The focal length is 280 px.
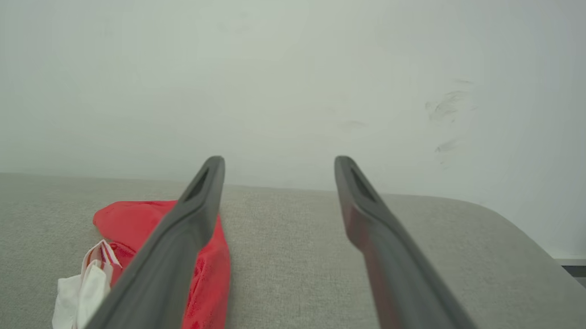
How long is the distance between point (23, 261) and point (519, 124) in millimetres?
864

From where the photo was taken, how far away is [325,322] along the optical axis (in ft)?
0.82

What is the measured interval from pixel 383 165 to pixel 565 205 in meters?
0.46

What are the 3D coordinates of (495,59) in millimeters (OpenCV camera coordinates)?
(403, -208, 550)

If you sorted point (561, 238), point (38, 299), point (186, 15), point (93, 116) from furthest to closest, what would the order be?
point (561, 238)
point (93, 116)
point (186, 15)
point (38, 299)

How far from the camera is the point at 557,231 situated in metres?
0.71

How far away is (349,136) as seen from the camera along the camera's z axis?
0.62 metres

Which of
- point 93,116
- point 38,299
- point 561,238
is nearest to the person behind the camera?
point 38,299

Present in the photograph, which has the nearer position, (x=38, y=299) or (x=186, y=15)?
(x=38, y=299)

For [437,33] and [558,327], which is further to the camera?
[437,33]

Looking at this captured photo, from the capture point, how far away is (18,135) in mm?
649

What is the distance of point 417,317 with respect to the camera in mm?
59

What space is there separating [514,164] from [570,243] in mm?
306

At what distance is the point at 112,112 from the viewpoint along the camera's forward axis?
617mm

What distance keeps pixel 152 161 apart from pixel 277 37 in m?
0.42

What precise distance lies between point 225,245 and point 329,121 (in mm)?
388

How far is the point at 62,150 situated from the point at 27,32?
282 millimetres

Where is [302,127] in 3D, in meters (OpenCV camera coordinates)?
(0.022, -0.083, 0.618)

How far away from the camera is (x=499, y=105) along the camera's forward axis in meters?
0.58

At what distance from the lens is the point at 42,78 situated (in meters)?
0.59

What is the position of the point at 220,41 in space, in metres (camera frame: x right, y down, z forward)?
(-0.150, -0.256, 0.551)

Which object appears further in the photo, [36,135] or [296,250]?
[36,135]

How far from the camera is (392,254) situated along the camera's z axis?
7.1 centimetres
